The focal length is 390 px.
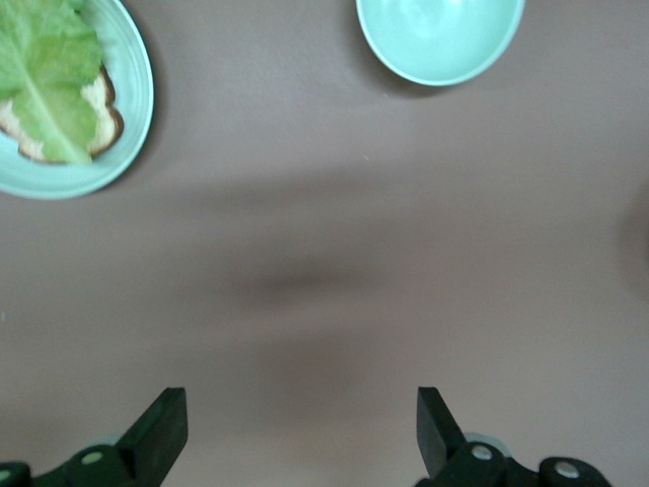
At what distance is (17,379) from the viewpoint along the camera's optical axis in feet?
1.386

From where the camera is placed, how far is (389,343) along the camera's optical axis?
450mm

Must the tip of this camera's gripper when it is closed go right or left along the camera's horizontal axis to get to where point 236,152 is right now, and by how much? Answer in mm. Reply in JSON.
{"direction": "left", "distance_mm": 77}

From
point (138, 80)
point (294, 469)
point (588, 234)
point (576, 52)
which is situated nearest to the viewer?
point (138, 80)

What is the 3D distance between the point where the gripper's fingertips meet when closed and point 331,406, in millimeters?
329

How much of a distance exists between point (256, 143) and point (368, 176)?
4.50 inches

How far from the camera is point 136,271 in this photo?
15.74 inches

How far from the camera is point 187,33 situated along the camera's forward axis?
342mm

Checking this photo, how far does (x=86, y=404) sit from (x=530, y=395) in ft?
1.739

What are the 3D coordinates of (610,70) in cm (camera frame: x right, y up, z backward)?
(27.9, 17.5, -38.4)

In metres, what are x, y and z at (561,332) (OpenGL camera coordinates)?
(0.280, -0.101, -0.468)

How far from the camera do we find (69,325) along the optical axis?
410 mm

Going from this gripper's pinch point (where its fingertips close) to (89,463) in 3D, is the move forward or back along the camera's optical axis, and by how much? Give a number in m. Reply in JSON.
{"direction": "back", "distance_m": 0.063}

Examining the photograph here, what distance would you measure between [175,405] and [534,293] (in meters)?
0.426

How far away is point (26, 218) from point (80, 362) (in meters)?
0.162

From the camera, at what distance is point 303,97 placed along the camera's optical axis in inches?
14.43

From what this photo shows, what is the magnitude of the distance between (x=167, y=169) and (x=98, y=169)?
2.35 inches

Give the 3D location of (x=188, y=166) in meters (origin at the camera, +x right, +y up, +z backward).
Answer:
(-0.134, 0.078, -0.375)

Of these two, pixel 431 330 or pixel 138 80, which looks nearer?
pixel 138 80

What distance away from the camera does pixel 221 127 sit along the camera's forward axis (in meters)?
0.368

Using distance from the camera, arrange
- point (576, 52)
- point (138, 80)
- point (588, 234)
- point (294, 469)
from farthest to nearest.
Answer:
point (294, 469) > point (588, 234) > point (576, 52) > point (138, 80)

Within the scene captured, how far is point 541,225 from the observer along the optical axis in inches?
16.76

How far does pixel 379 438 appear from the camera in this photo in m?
0.489

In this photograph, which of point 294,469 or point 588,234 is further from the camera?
point 294,469

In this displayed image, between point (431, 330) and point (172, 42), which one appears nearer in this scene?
point (172, 42)

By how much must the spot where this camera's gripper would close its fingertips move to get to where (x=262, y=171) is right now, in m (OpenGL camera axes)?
(-0.054, 0.136, -0.219)

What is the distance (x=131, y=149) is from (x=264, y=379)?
0.279 meters
